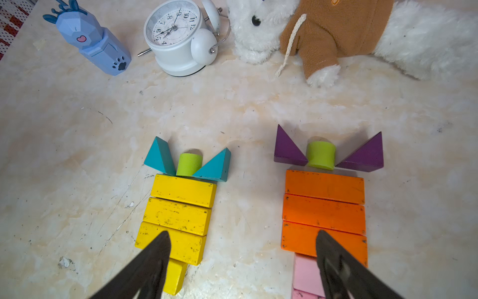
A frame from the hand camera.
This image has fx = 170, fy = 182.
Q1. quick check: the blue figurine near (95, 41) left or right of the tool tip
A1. To reach the blue figurine near (95, 41), the hand has to go left.

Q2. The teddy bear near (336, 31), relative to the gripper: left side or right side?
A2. For alignment with the teddy bear near (336, 31), the direction of travel is right.

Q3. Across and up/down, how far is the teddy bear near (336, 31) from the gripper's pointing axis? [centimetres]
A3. To center the teddy bear near (336, 31) on the tool axis, the gripper moves 12.1 cm to the right and 11.6 cm up.

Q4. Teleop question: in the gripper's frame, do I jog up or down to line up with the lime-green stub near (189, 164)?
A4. For pointing at the lime-green stub near (189, 164), the required vertical shift in the gripper's own frame is down.

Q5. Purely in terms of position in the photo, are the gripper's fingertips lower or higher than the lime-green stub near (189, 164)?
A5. In the photo, the gripper's fingertips appear lower than the lime-green stub near (189, 164).

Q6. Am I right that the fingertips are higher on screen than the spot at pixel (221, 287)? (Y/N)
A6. Y.

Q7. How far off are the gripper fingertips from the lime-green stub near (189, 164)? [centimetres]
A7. The separation between the fingertips and the lime-green stub near (189, 164) measures 16.5 cm.

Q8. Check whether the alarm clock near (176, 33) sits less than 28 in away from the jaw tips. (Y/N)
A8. Y

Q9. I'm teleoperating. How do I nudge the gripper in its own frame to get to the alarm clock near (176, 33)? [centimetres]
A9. The fingertips will meet the alarm clock near (176, 33) after a gripper-frame move of 10.9 cm to the left, 12.1 cm up and 26.4 cm forward.

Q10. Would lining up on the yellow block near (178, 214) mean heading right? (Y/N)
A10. N

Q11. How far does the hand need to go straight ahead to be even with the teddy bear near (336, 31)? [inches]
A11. The approach depth from the fingertips to the teddy bear near (336, 31) is about 7.6 in.

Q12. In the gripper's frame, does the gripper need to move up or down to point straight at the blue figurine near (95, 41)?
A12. For pointing at the blue figurine near (95, 41), the required vertical shift in the gripper's own frame is up.

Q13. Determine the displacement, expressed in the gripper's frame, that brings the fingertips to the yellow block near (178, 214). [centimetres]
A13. The hand-frame displacement from the fingertips to the yellow block near (178, 214) is 8.4 cm to the left, 8.7 cm down and 9.9 cm forward.

